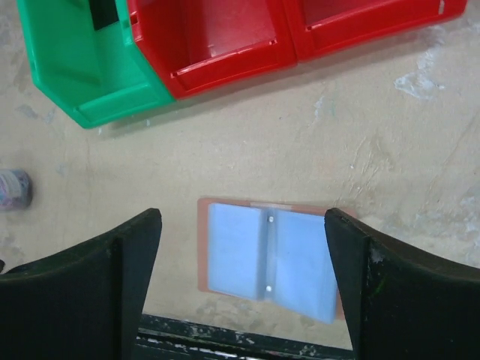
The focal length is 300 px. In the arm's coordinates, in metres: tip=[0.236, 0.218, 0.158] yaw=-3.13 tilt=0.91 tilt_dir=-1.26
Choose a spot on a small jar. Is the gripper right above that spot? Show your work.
Small jar: at (16, 183)
Spot straight below the gripper: (297, 194)
Error right in the image ≈ -0.363 m
Error up in the image ≈ 0.007 m
Image right, in the arm's axes = (cos(yaw), sin(yaw)) = (cos(-3.13), sin(-3.13)) = (-1.000, -0.012)
Image up, in the arm's axes = (-sin(yaw), cos(yaw)) = (0.012, -1.000)
Move = error right × image right + error up × image up = -0.363 × (-1.000, -0.012) + 0.007 × (0.012, -1.000) = (0.363, -0.003) m
Target = tip + move = (0.236, 0.218) + (0.363, -0.003) = (0.599, 0.215) m
Distance to move = √(0.363² + (-0.003)²) = 0.363 m
Lined up (within 0.02 m)? 0.363 ≥ 0.02, so no
